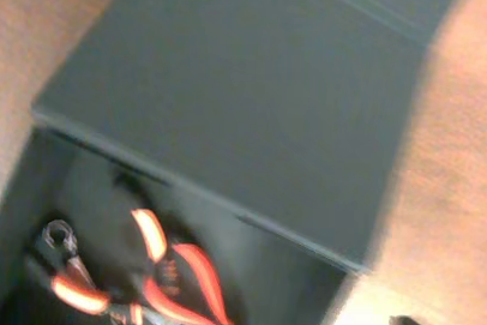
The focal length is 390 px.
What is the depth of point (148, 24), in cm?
23.8
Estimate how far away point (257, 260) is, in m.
0.302
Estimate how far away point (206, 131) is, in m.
0.225
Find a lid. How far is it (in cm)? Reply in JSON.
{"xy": [235, 80], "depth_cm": 24.1}
